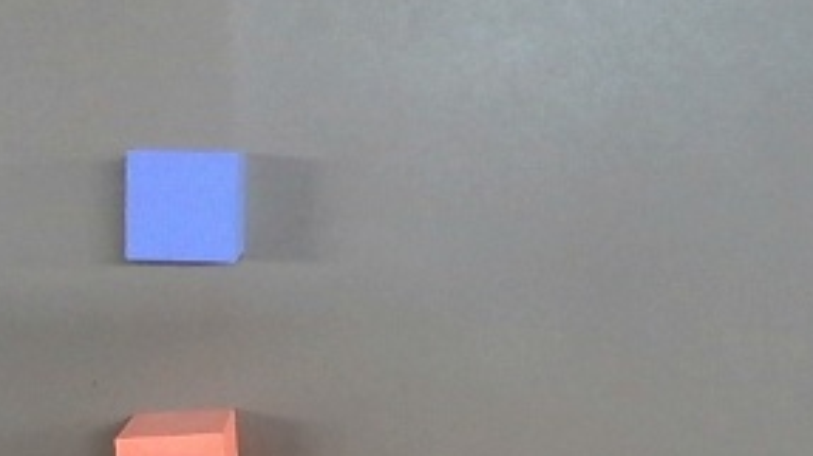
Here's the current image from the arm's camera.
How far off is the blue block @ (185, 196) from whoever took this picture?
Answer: around 0.598 m
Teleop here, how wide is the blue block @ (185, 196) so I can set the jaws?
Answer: around 0.065 m
